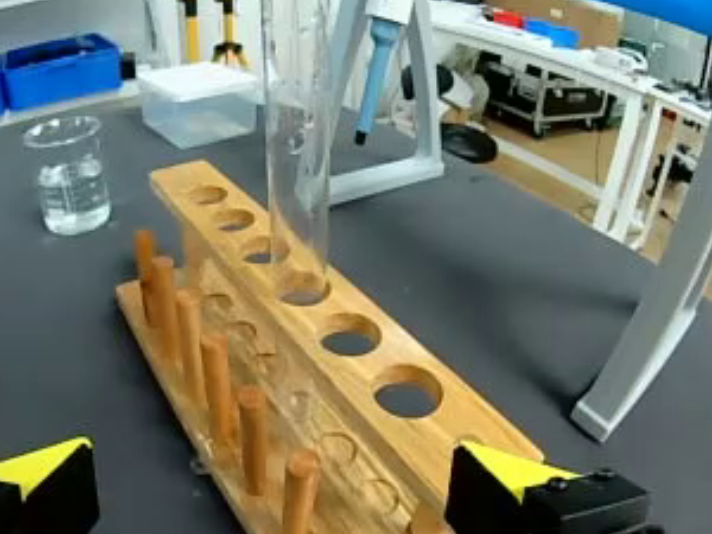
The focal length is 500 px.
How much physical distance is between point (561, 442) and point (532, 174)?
8.441 feet

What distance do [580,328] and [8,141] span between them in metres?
0.675

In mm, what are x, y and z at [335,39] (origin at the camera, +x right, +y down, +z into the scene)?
(-11, -176, 359)

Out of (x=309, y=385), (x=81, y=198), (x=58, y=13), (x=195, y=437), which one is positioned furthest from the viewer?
(x=58, y=13)

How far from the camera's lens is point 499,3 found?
2.896 m

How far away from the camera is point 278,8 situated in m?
0.124

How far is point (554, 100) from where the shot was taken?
3009 mm

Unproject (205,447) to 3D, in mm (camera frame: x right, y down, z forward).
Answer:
(-64, 80, 203)

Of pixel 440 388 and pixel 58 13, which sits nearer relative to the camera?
pixel 440 388

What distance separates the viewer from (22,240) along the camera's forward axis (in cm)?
34.3

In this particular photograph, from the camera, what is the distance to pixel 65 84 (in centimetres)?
139.2

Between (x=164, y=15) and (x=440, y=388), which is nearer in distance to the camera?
(x=440, y=388)

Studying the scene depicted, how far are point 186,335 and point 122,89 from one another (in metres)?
1.696

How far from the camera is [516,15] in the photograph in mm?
1911

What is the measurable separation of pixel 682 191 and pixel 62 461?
3.492 meters

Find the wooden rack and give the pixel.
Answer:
(326, 454)

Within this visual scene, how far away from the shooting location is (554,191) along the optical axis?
244.5cm

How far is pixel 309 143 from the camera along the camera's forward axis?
0.491ft

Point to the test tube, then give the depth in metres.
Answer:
(297, 96), 0.140 metres
